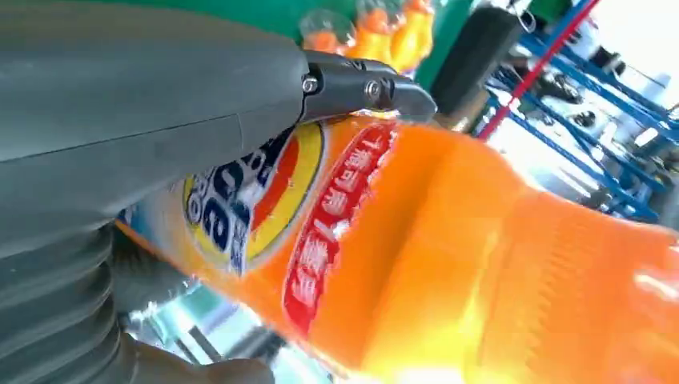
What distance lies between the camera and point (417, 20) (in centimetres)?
47.0

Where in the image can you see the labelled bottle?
(448, 240)

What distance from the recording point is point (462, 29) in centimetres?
76.3

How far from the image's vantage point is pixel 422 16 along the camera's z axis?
47.4cm

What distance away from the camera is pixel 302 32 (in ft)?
1.248

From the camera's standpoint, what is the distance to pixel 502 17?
766mm

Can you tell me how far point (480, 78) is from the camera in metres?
0.808
